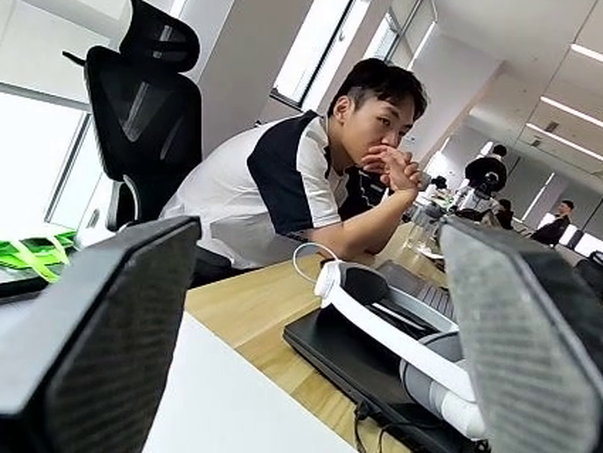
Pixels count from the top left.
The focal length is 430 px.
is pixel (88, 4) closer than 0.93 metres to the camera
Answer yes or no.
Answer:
no
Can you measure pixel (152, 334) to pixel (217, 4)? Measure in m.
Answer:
1.461 metres
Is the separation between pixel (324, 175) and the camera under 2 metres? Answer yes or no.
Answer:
yes
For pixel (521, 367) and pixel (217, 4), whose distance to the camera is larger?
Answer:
pixel (217, 4)
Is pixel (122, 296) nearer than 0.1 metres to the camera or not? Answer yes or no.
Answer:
yes
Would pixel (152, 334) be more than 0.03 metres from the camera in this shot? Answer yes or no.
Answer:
yes
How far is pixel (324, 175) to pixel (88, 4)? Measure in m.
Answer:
0.905 metres
